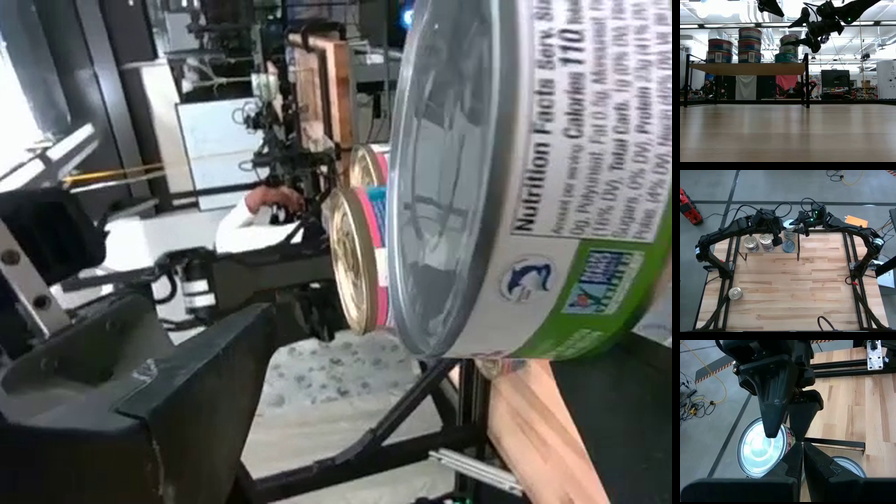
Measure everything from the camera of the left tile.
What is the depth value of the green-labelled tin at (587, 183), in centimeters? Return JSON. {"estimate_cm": 6.1}
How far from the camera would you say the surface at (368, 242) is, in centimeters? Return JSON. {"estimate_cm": 23.1}
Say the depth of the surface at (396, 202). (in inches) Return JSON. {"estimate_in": 4.3}
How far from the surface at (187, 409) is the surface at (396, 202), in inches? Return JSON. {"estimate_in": 2.6}
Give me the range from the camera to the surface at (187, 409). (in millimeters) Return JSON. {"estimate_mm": 68}
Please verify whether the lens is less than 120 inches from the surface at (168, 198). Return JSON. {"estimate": false}
